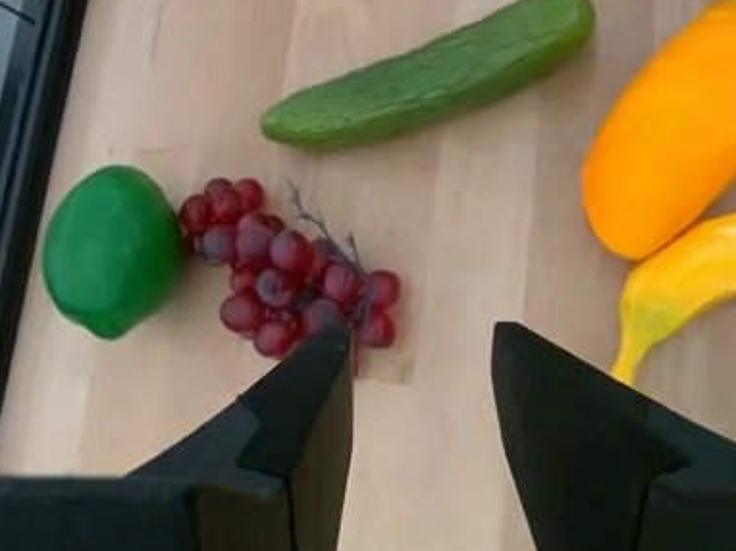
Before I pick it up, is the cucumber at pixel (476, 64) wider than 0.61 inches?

yes

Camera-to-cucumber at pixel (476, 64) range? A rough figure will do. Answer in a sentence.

The distance between the camera and the cucumber at pixel (476, 64) comes out to 11 inches.

